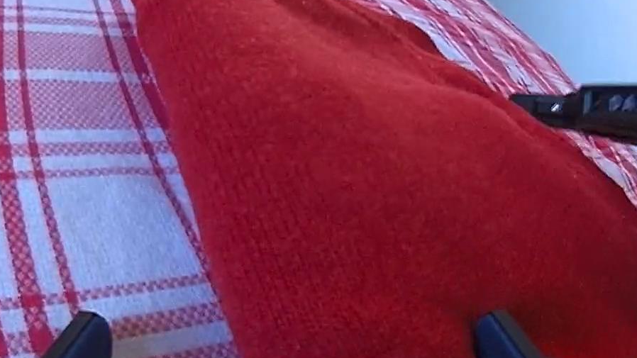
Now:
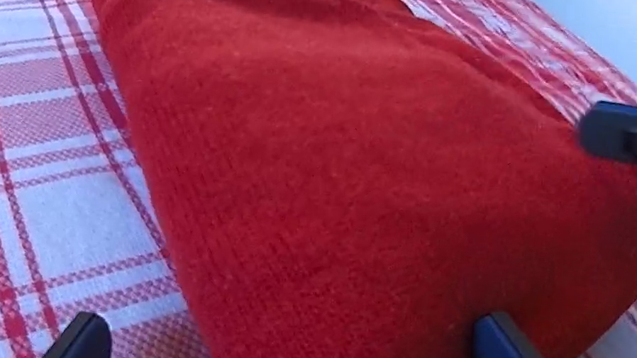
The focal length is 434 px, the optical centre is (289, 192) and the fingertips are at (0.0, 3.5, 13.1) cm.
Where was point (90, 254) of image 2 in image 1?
[129, 267]
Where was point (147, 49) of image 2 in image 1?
[190, 37]
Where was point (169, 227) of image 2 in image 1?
[213, 245]
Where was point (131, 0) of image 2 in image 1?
out of view
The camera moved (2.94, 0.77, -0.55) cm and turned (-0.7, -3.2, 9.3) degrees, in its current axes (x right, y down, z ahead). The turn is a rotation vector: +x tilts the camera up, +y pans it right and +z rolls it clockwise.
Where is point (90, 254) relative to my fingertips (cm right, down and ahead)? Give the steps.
Same point in image 1: (129, 267)
Lens distortion: too large to triangulate
Depth ≈ 13.6 cm
Right of the camera ≈ -6.8 cm
Down from the camera ≈ 2.1 cm
Offset = (right, down, depth) − fingertips = (-6.8, 2.1, 13.6) − (0.0, 3.5, 13.1) = (-6.8, -1.4, 0.5) cm
If I closed now, would that point be between the fingertips? no
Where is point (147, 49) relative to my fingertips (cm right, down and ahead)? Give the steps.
Same point in image 1: (190, 37)
Lens distortion: too large to triangulate
Depth ≈ 15.6 cm
Right of the camera ≈ -5.5 cm
Down from the camera ≈ -5.6 cm
Offset = (right, down, depth) − fingertips = (-5.5, -5.6, 15.6) − (0.0, 3.5, 13.1) = (-5.5, -9.1, 2.5) cm
If I closed now, would that point be between the fingertips? no
